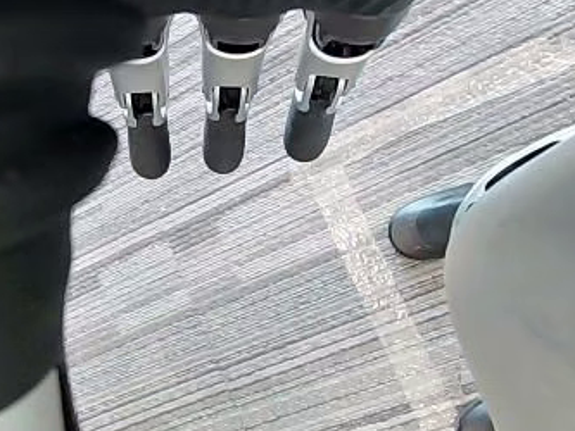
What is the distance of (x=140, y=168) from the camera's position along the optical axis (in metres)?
0.184

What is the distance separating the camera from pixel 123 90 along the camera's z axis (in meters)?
0.136

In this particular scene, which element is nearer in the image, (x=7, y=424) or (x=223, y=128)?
(x=7, y=424)

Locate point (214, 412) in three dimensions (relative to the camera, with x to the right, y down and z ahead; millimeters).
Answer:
(-86, 232, 615)

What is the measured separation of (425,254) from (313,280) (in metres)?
0.118

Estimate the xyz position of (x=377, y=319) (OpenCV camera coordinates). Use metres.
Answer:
(0.091, 0.110, 0.579)

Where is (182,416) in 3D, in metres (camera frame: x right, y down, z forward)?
(-0.127, 0.242, 0.623)

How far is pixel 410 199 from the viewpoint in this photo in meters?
0.567

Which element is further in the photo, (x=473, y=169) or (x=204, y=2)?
(x=473, y=169)

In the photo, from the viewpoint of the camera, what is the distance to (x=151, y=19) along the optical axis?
0.212ft

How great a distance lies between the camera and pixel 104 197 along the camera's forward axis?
2.062 ft

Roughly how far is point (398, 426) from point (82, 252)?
41.6 cm

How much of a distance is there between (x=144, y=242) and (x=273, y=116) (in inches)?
8.62

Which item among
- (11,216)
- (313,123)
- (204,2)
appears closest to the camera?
(11,216)

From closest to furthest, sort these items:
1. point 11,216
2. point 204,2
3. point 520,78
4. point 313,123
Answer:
point 11,216 < point 204,2 < point 313,123 < point 520,78

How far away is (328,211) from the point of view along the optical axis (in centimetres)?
58.2

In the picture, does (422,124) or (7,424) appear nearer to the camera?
(7,424)

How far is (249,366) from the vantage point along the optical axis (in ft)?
1.986

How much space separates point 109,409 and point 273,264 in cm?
28.6

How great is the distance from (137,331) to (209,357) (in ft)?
0.319

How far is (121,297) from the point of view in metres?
0.631

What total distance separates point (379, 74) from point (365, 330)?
27.1cm

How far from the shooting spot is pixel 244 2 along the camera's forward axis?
7.2 cm
